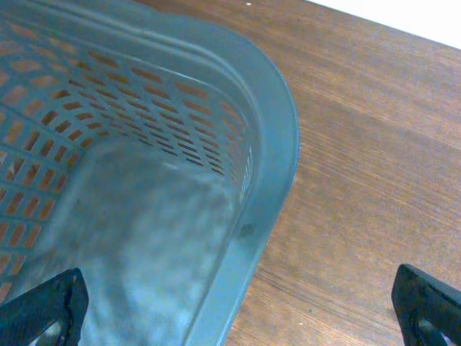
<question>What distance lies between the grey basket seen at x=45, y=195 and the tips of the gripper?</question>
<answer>38.4 cm</answer>
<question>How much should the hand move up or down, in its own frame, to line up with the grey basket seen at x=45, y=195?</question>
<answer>12.4 cm down</answer>
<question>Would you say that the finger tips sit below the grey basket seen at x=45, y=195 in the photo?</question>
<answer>yes</answer>
